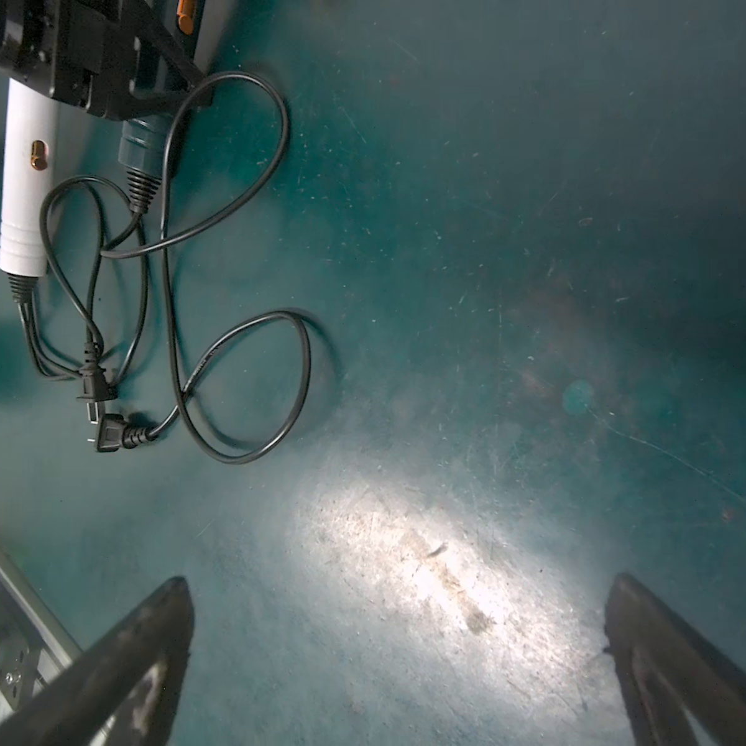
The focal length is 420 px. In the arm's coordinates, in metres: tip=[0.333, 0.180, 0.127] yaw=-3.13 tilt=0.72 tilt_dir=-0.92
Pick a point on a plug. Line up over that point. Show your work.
Plug: pixel (113, 432)
Spot straight below the gripper: (509, 502)
Gap right in the image: about -0.302 m
Gap up in the image: about 0.019 m
Image right, in the arm's axes = (cos(yaw), sin(yaw)) = (cos(-3.13), sin(-3.13)) = (-1.000, -0.012)
Image up, in the arm's axes = (-sin(yaw), cos(yaw)) = (0.012, -1.000)
Move = gap right * image right + gap up * image up = -0.302 * (-1.000, -0.012) + 0.019 * (0.012, -1.000) = (0.302, -0.015) m
Goal = tip + move = (0.333, 0.180) + (0.302, -0.015) = (0.635, 0.165) m
Distance to move = sqrt(0.302^2 + (-0.015)^2) = 0.302 m
Lined up before the move (within 0.02 m)? 0.302 >= 0.02, so no
